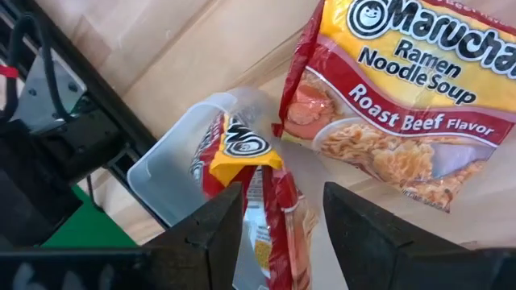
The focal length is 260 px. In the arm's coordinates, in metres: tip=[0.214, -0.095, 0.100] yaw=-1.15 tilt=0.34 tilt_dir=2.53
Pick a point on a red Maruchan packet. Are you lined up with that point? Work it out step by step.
Red Maruchan packet: at (257, 181)
Spot straight below the gripper: (289, 178)
Error right in the image ≈ -0.015 m
Error up in the image ≈ -0.005 m
Image right, in the arm's axes = (cos(yaw), sin(yaw)) = (cos(-1.15), sin(-1.15)) = (0.408, -0.913)
Image up, in the arm's axes = (-sin(yaw), cos(yaw)) = (0.913, 0.408)
Move = error right * image right + error up * image up = -0.015 * (0.408, -0.913) + (-0.005) * (0.913, 0.408) = (-0.011, 0.012) m
Target = tip + move = (0.214, -0.095) + (-0.011, 0.012) = (0.203, -0.083) m
Distance to move = sqrt((-0.011)^2 + 0.012^2) = 0.016 m
Lined up (within 0.02 m)? 0.016 < 0.02, so yes
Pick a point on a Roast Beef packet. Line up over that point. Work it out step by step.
Roast Beef packet: at (403, 96)
Spot straight below the gripper: (289, 178)
Error right in the image ≈ 0.053 m
Error up in the image ≈ 0.020 m
Image right, in the arm's axes = (cos(yaw), sin(yaw)) = (cos(-1.15), sin(-1.15)) = (0.408, -0.913)
Image up, in the arm's axes = (-sin(yaw), cos(yaw)) = (0.913, 0.408)
Move = error right * image right + error up * image up = 0.053 * (0.408, -0.913) + 0.020 * (0.913, 0.408) = (0.040, -0.040) m
Target = tip + move = (0.214, -0.095) + (0.040, -0.040) = (0.254, -0.135) m
Distance to move = sqrt(0.040^2 + (-0.040)^2) = 0.057 m
Lined up already (within 0.02 m)? 0.057 >= 0.02, so no
